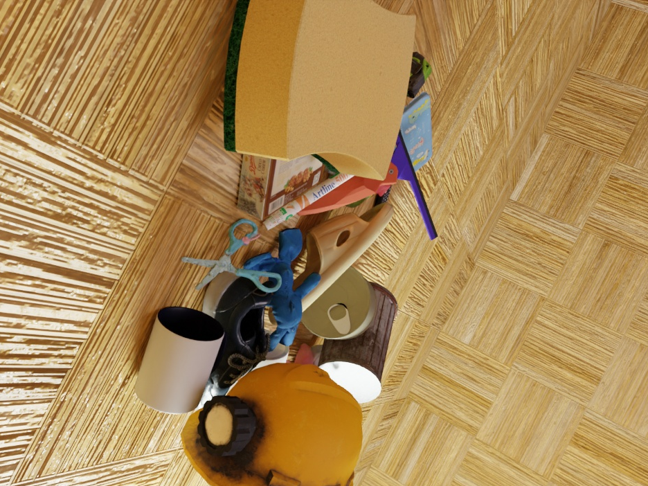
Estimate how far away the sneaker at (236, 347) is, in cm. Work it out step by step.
Edges: (230, 272), (220, 395)
True size across the line of sight ≈ 16.3 cm
Apparent size = √((230 − 220)² + (395 − 272)²) = 123 px
Focal length ≈ 640 px
Depth = focal length × true size ÷ apparent size = 640 × 16.3 ÷ 123 = 84.8 cm
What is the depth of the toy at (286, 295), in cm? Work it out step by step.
Edges: (297, 228), (270, 351)
True size across the line of sight ≈ 17.6 cm
Apparent size = √((297 − 270)² + (351 − 228)²) = 126 px
Depth = focal length × true size ÷ apparent size = 640 × 17.6 ÷ 126 = 89.4 cm
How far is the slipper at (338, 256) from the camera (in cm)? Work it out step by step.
Edges: (393, 211), (301, 304)
True size across the line of sight ≈ 20.3 cm
Apparent size = √((393 − 301)² + (304 − 211)²) = 131 px
Depth = focal length × true size ÷ apparent size = 640 × 20.3 ÷ 131 = 99.2 cm
